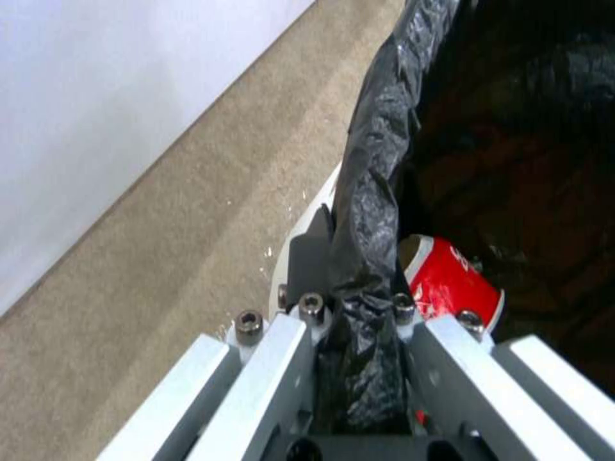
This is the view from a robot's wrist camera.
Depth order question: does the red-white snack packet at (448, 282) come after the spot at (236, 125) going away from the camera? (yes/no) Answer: No
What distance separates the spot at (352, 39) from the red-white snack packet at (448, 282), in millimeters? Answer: 709 mm
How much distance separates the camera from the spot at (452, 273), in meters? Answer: 0.241 m
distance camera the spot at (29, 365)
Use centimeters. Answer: 36.8 cm
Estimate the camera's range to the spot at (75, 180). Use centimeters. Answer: 38.4 cm
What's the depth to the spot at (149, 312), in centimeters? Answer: 42.6 cm
